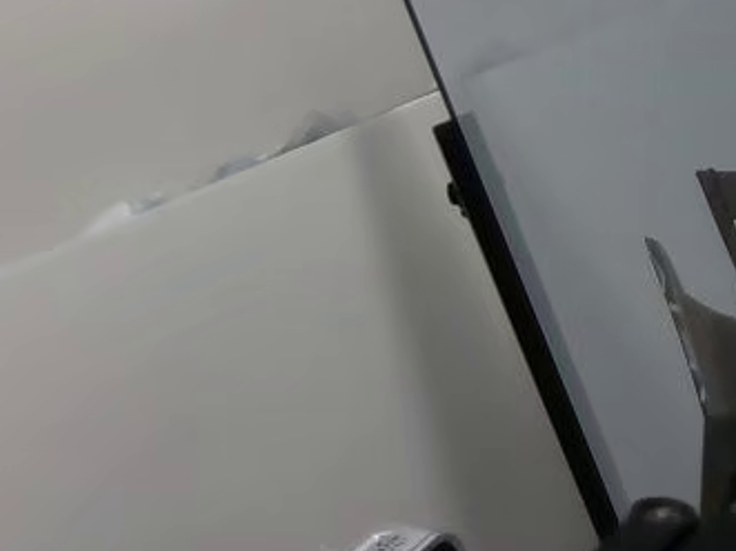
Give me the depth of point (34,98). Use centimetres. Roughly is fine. around 116 cm
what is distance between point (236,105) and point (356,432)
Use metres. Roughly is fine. around 0.30 m
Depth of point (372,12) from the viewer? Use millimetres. around 1149 mm
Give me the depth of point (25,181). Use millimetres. around 1154 mm
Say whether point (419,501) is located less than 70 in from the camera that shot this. yes
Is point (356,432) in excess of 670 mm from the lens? yes
